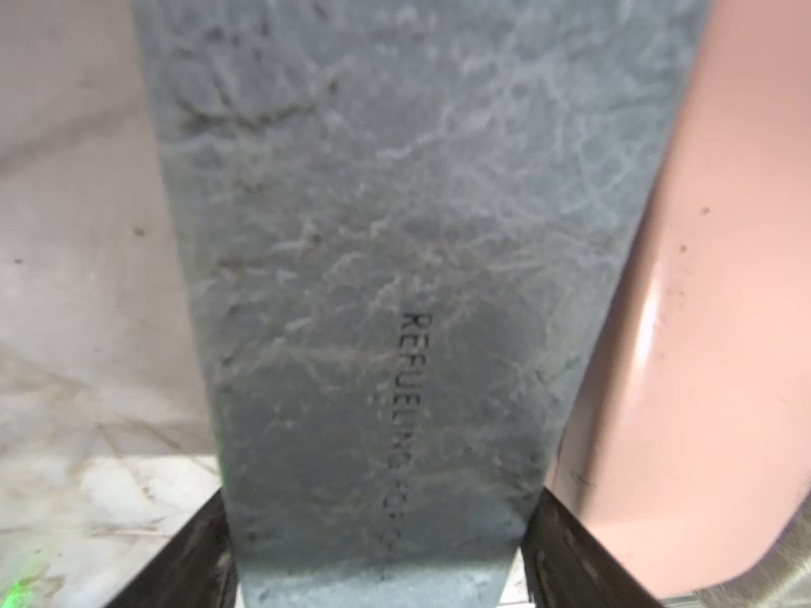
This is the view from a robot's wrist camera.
left or right of the jaws: the pink case seen at x=718, y=347
Answer: right
In the image seen by the wrist camera, must the arm shift upward or downward to aim at the pink case seen at x=718, y=347?
Answer: up
Estimate the camera's range to the pink case seen at x=718, y=347. Give it in centimeters. Round it.
Answer: 7 centimeters
